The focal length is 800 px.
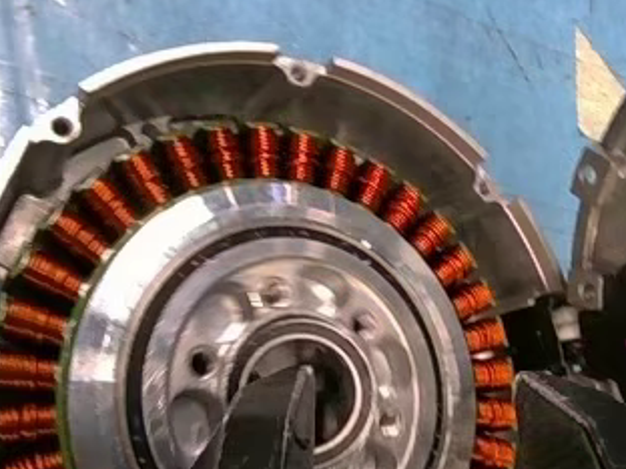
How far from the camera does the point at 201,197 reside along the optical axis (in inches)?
4.39

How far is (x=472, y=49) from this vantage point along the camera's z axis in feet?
0.61

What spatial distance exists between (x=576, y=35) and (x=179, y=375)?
15.3cm

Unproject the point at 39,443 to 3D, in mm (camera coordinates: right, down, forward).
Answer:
(-35, 27, 99)

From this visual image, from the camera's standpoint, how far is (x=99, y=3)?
0.468 ft

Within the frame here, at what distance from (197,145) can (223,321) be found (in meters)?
0.03

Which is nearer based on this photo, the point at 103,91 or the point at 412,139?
the point at 103,91

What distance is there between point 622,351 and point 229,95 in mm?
68

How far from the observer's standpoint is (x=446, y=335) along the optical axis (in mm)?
119

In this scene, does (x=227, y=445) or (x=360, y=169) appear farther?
(x=360, y=169)

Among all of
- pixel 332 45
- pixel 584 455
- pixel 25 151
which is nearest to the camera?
pixel 584 455

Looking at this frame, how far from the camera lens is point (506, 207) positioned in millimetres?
125

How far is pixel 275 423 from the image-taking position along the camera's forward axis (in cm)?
8.4

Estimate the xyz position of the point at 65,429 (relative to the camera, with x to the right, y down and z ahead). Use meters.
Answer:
(-0.031, 0.024, 0.096)

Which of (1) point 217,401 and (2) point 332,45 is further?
(2) point 332,45

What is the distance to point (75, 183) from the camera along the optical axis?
0.10 m

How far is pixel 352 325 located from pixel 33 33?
0.241ft

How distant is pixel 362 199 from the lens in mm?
123

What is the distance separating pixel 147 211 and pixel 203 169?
0.01 m

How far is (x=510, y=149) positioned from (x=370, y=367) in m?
0.09

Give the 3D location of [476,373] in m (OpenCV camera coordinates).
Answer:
(0.025, 0.022, 0.120)

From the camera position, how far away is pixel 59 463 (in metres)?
0.10

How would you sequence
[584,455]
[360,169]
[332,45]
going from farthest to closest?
[332,45]
[360,169]
[584,455]
